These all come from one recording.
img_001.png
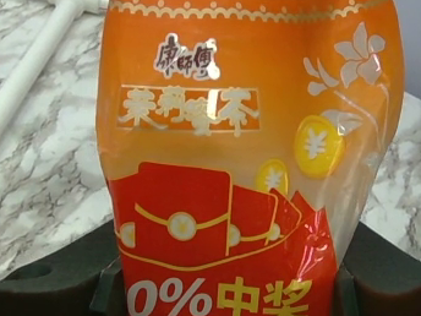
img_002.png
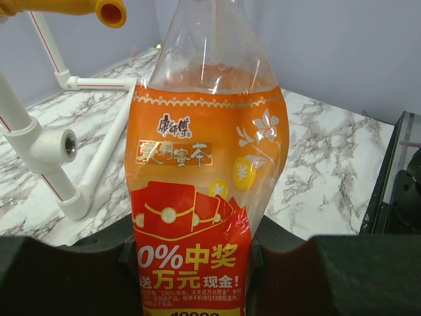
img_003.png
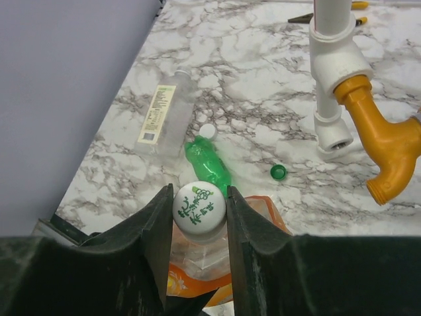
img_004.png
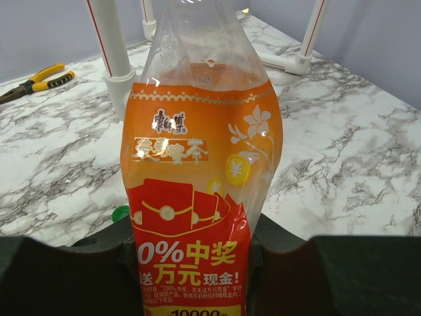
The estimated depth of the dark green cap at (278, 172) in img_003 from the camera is 49.6 cm.
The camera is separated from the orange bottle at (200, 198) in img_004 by 7.3 cm.
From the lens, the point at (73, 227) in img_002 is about 38.0 cm away.
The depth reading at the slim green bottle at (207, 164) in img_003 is 50.6 cm.
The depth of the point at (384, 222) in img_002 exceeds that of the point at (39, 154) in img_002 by 11.7 cm.
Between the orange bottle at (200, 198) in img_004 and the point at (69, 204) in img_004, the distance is 36.2 cm.
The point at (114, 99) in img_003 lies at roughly 74.0 cm from the camera.
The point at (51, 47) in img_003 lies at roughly 59.9 cm from the camera.
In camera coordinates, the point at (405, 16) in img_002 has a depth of 48.6 cm.
